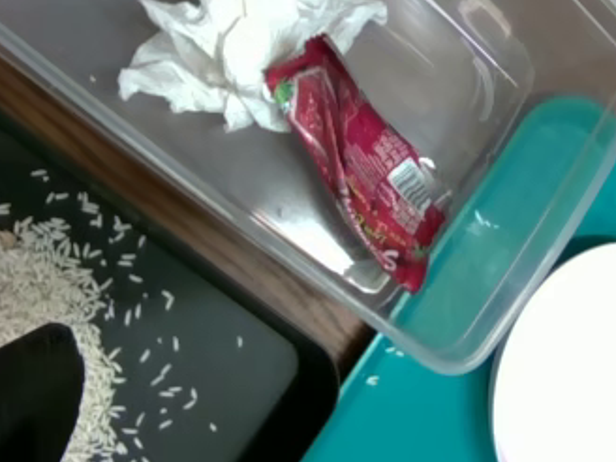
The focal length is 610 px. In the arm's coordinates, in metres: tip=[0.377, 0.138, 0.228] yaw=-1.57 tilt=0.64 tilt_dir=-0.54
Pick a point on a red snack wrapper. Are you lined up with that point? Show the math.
Red snack wrapper: at (367, 160)
Where the gripper would land if lowered straight down: (208, 242)
Offset right in the image: about 0.074 m
Offset up in the image: about 0.043 m
Image right, in the arm's axes = (cos(yaw), sin(yaw)) = (cos(-1.57), sin(-1.57)) = (0.001, -1.000)
Image up, in the arm's axes = (-sin(yaw), cos(yaw)) = (1.000, 0.001)
Move = offset right * image right + offset up * image up = 0.074 * (0.001, -1.000) + 0.043 * (1.000, 0.001) = (0.043, -0.074) m
Target = tip + move = (0.377, 0.138) + (0.043, -0.074) = (0.420, 0.064) m
Distance to move = sqrt(0.043^2 + (-0.074)^2) = 0.086 m
Lined up (within 0.02 m)? 0.086 >= 0.02, so no
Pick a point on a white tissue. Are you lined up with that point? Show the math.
White tissue: at (267, 6)
Where the gripper would land if lowered straight down: (208, 242)
Offset right in the image: about 0.017 m
Offset up in the image: about 0.110 m
Image right, in the arm's axes = (cos(yaw), sin(yaw)) = (cos(-1.57), sin(-1.57)) = (0.001, -1.000)
Image up, in the arm's axes = (-sin(yaw), cos(yaw)) = (1.000, 0.001)
Move = offset right * image right + offset up * image up = 0.017 * (0.001, -1.000) + 0.110 * (1.000, 0.001) = (0.110, -0.017) m
Target = tip + move = (0.377, 0.138) + (0.110, -0.017) = (0.487, 0.121) m
Distance to move = sqrt(0.110^2 + (-0.017)^2) = 0.111 m
Lined up (within 0.02 m)? 0.111 >= 0.02, so no
